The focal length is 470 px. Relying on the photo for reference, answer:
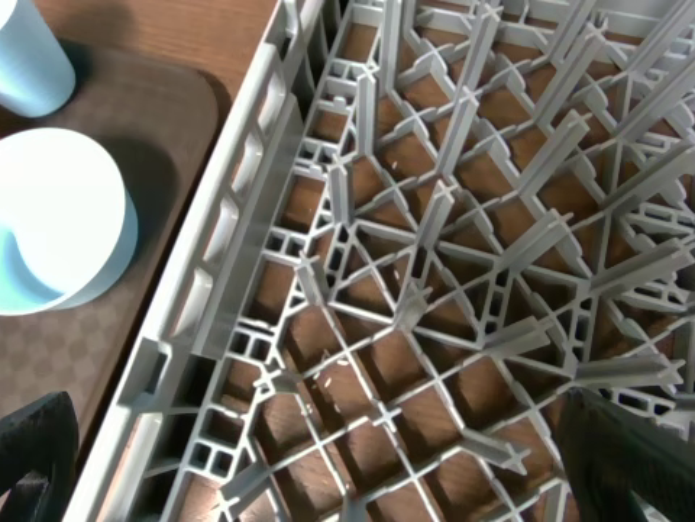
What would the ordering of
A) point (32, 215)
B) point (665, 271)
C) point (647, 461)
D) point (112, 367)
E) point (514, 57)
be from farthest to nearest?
point (514, 57)
point (32, 215)
point (112, 367)
point (665, 271)
point (647, 461)

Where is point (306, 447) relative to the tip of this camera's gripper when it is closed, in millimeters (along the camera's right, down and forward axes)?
(-18, 73, 176)

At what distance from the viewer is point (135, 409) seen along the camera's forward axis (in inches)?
7.68

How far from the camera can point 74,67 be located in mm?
353

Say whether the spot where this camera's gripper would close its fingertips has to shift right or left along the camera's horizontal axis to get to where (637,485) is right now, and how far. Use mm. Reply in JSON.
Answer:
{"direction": "right", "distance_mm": 49}

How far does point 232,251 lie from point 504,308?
0.528 feet

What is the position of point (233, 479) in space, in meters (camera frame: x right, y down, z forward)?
(-0.061, 0.116, 0.247)

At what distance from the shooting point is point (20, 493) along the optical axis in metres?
0.07

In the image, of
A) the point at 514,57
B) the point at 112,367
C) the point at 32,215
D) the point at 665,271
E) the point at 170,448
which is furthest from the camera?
the point at 514,57

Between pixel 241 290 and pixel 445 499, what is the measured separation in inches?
6.50

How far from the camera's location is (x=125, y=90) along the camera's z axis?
0.35 meters

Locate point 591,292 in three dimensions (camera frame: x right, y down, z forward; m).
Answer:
(0.143, 0.018, 0.284)

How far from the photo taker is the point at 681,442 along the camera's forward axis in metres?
0.07

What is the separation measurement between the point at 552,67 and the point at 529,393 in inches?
8.78

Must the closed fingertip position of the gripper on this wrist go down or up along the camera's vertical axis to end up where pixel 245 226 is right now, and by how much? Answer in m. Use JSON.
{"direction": "up", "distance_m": 0.054}

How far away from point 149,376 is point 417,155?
21.6 centimetres

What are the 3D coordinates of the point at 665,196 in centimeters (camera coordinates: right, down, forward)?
(19.5, -4.0, 29.9)

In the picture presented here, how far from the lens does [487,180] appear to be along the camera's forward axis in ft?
1.03

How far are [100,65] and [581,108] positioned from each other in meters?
0.35

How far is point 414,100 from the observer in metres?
0.33

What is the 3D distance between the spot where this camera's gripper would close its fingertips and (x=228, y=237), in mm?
171

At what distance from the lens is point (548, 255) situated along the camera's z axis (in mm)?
296

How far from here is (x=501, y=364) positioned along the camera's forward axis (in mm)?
277

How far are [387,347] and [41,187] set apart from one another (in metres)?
0.26

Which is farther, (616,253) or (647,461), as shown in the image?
(616,253)

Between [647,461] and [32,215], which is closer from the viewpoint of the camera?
[647,461]

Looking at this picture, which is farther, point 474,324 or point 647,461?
point 474,324
